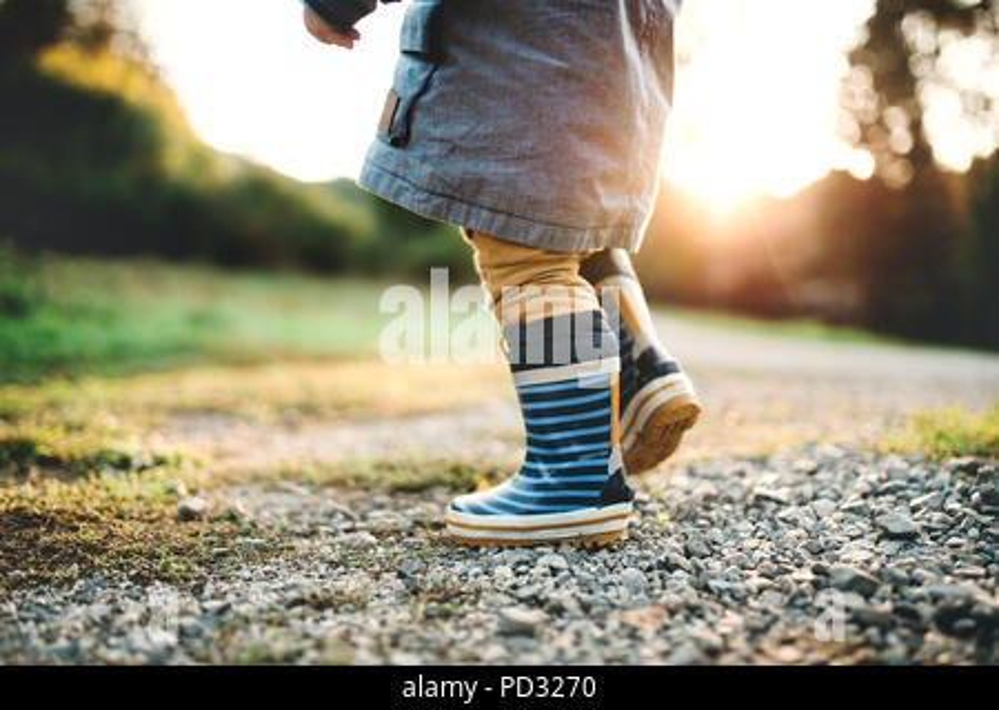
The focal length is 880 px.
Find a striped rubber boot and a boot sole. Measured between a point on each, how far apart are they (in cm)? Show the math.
Striped rubber boot: pixel (558, 451), depth ≈ 79.7 cm
Boot sole: pixel (540, 529), depth ≈ 78.9 cm
Offset in the image plane ≈ 7.1 cm
Depth offset = 79.7 - 78.9 = 0.8 cm
Straight-line distance = √(offset in the image plane² + depth offset²) = √(7.1² + 0.8²) = 7.1 cm
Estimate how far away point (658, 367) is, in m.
0.86
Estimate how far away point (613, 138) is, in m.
0.78
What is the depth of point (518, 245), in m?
0.78
